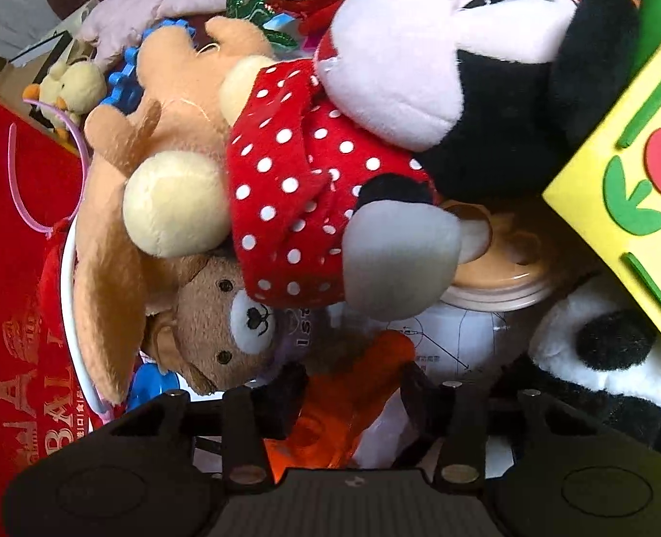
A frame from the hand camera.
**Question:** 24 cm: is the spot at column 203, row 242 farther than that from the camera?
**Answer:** No

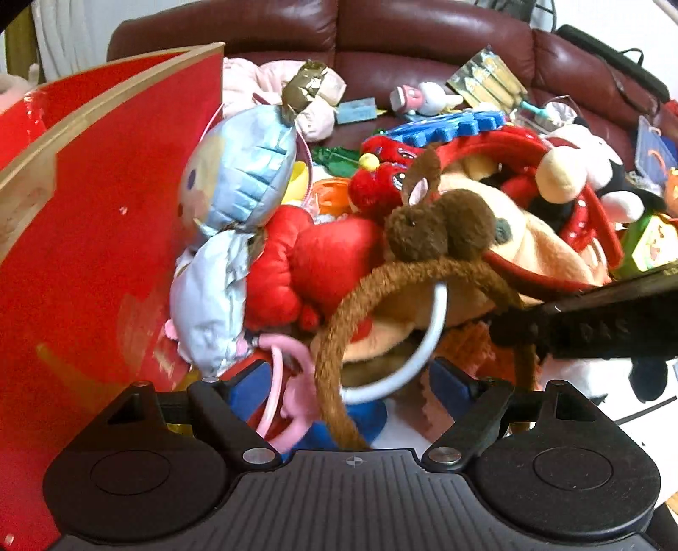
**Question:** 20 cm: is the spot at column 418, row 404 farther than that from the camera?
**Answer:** Yes

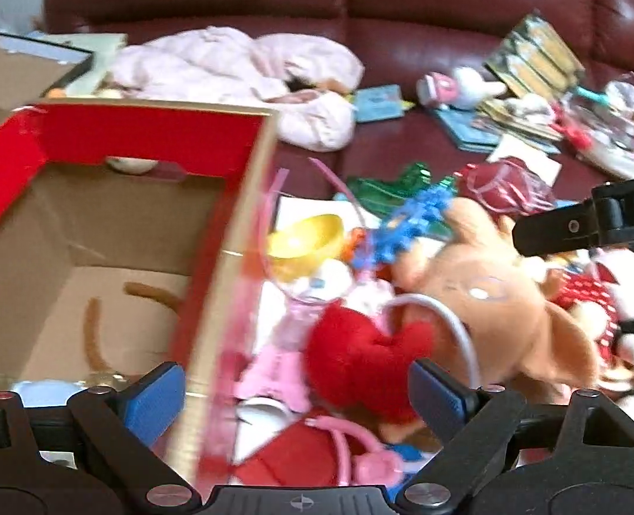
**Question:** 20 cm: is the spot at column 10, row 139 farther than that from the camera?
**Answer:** Yes

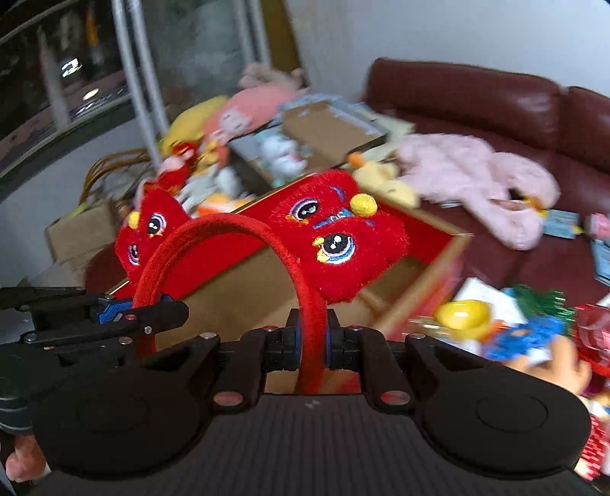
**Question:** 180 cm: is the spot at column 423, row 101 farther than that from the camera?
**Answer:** No

